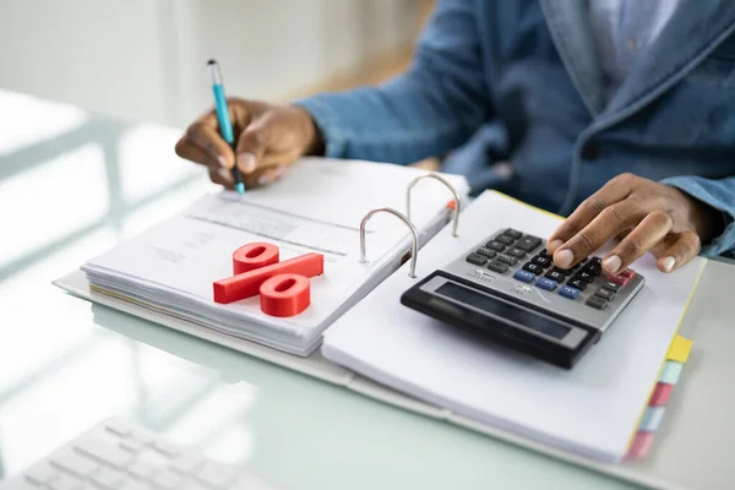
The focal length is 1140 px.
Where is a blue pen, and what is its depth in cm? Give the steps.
Pixel: (224, 118)
Opposite edges: (211, 60), (241, 194)
Apparent size = √((241 - 211)² + (194 - 60)²) = 137 px
Physical size ≈ 13.0 cm
Depth = focal length · physical size / apparent size = 1140 · 13.0 / 137 = 108.2 cm
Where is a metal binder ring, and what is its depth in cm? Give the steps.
Pixel: (407, 223)
Opposite edges: (364, 217), (418, 255)
Apparent size = √((418 - 364)² + (255 - 217)²) = 66 px
Physical size ≈ 5.2 cm
Depth = focal length · physical size / apparent size = 1140 · 5.2 / 66 = 89.8 cm
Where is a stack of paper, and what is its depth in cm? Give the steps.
Pixel: (284, 226)
Opposite edges: (93, 288), (464, 192)
Apparent size = √((464 - 93)² + (288 - 192)²) = 383 px
Physical size ≈ 32.2 cm
Depth = focal length · physical size / apparent size = 1140 · 32.2 / 383 = 95.8 cm
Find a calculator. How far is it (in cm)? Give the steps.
Pixel: (526, 297)
Opposite edges: (408, 289), (621, 309)
Apparent size = √((621 - 408)² + (309 - 289)²) = 214 px
Physical size ≈ 16.0 cm
Depth = focal length · physical size / apparent size = 1140 · 16.0 / 214 = 85.2 cm
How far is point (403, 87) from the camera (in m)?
1.317
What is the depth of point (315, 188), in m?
1.081
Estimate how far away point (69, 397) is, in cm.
81.7
